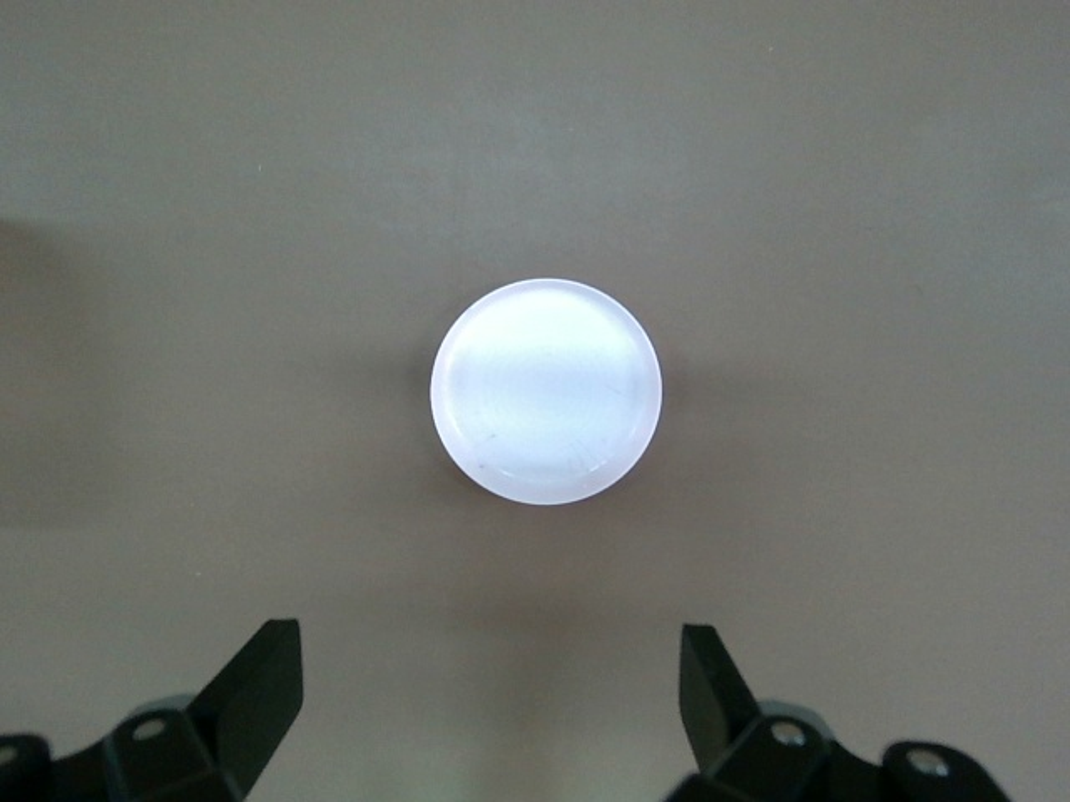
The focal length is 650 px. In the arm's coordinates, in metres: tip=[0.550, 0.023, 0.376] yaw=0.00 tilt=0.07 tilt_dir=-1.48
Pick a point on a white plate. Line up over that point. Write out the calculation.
White plate: at (544, 376)
Going straight down, the gripper lands at: (518, 392)
Error right in the image: about 0.021 m
Error up in the image: about 0.012 m
Image right, in the arm's axes = (cos(yaw), sin(yaw)) = (cos(0.00), sin(0.00)) = (1.000, 0.000)
Image up, in the arm's axes = (-sin(yaw), cos(yaw)) = (0.000, 1.000)
Move = error right * image right + error up * image up = 0.021 * (1.000, 0.000) + 0.012 * (0.000, 1.000) = (0.021, 0.012) m
Goal = tip + move = (0.550, 0.023) + (0.021, 0.012) = (0.571, 0.035) m
Distance to move = sqrt(0.021^2 + 0.012^2) = 0.024 m
Lined up before the move (within 0.02 m)? 0.024 >= 0.02, so no
